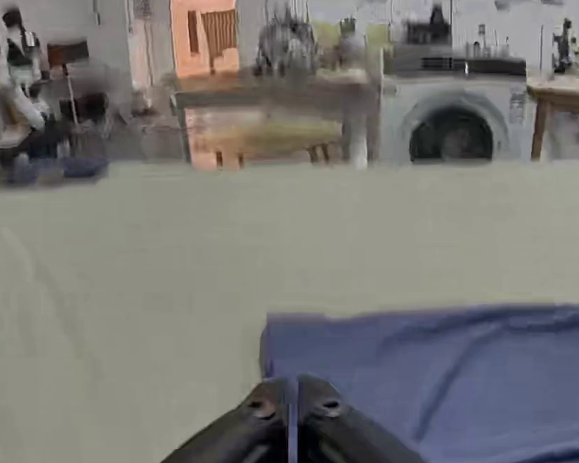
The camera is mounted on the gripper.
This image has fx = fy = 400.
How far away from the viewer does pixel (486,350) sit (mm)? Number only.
366
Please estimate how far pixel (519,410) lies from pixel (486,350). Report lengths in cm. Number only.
7.9
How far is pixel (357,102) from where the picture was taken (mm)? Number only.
1517
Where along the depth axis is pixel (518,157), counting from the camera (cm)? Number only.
139.9
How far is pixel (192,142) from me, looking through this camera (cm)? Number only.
181.5
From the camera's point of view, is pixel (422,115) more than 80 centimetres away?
yes
